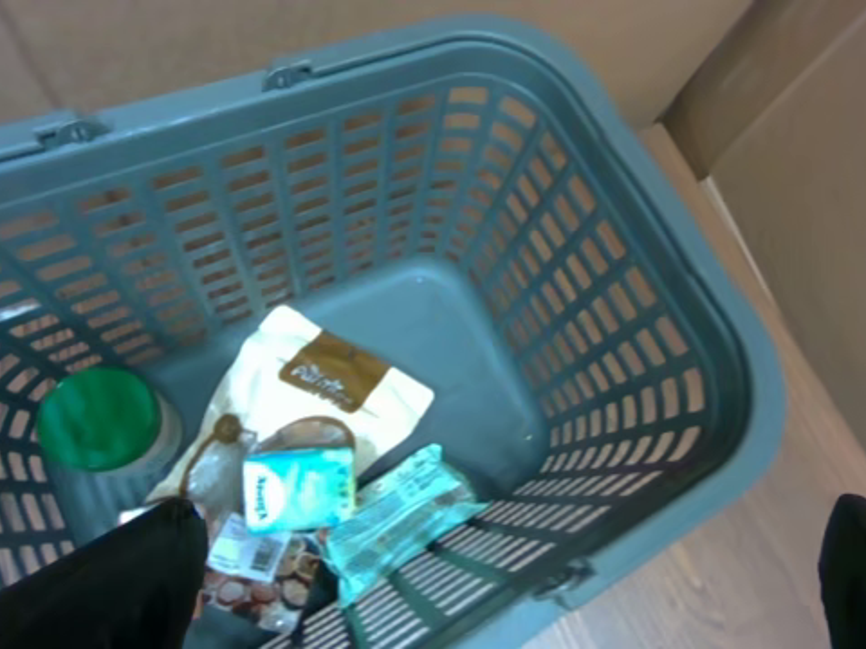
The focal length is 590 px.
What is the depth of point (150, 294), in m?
0.379
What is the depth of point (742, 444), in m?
0.289
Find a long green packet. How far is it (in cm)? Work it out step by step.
Position in the image: (417, 502)
Edge pixels: (328, 567), (458, 473)
Apparent size = √((458 - 328)² + (567 - 473)²) = 160 px
Actual size ≈ 11.5 cm
Depth = focal length · actual size / apparent size = 590 · 11.5 / 160 = 42.4 cm
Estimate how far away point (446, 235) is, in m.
0.520
